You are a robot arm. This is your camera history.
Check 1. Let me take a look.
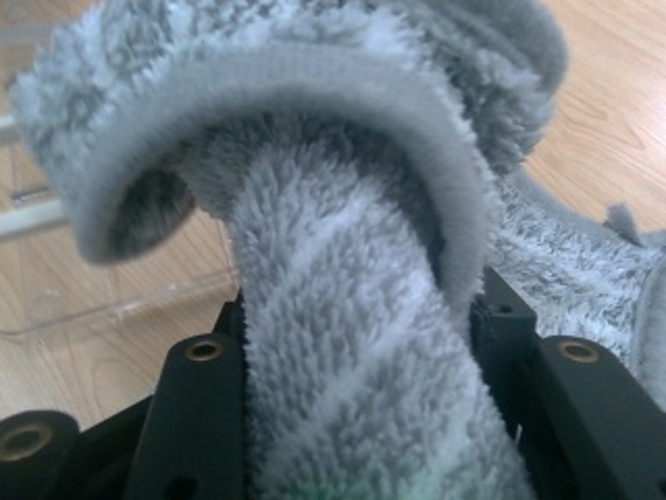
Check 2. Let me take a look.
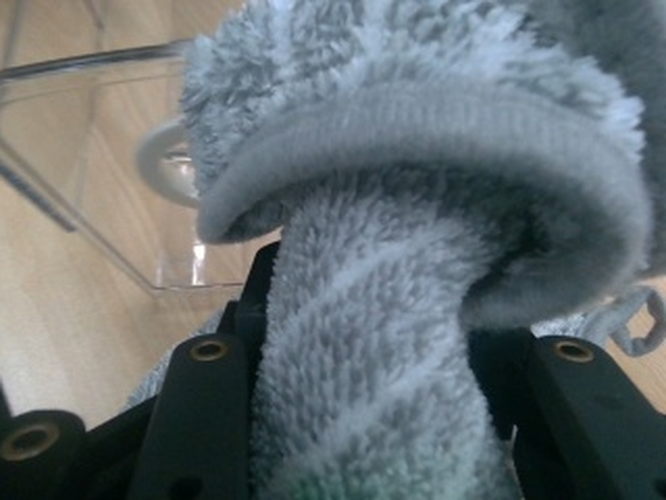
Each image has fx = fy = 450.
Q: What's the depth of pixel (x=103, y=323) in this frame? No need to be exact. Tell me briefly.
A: 21 cm from the camera.
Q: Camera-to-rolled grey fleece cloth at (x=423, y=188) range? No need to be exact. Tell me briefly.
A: The depth is 6 cm.
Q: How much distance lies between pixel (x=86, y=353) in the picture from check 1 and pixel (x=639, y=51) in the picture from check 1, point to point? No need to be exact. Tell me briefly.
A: 35 cm or so.
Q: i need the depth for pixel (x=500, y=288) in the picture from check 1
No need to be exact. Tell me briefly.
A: Looks like 9 cm.
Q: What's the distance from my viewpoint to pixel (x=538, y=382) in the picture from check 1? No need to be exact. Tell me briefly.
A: It's 7 cm away.
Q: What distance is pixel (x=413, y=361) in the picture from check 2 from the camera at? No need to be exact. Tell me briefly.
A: Around 6 cm.
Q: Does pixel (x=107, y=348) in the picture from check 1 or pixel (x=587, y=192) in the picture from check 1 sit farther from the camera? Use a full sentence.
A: The farther one is pixel (x=587, y=192) in the picture from check 1.
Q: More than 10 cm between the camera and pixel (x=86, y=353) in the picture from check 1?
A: Yes.
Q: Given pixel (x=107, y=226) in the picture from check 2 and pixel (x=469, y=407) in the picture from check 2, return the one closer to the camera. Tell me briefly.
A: It's pixel (x=469, y=407) in the picture from check 2.
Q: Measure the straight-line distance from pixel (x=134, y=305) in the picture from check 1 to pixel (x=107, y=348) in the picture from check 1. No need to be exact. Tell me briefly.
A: They're about 2 cm apart.
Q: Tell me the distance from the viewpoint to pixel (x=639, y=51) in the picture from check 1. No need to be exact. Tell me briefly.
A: Close to 28 cm.
